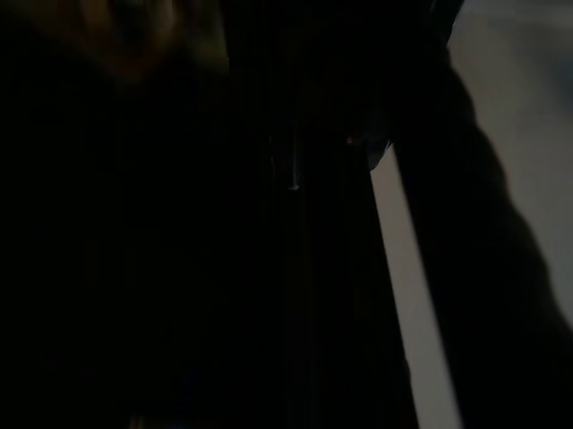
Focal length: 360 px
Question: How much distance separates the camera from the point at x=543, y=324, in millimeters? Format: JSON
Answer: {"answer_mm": 51}

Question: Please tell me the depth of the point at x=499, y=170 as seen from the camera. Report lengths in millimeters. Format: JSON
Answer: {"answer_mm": 64}

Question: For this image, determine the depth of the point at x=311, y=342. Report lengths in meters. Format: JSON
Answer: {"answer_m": 0.065}

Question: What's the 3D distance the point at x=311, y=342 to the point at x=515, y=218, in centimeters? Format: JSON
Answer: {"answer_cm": 4.1}

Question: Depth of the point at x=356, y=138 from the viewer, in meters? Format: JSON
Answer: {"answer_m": 0.071}

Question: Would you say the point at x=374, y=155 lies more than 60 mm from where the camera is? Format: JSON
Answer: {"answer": true}

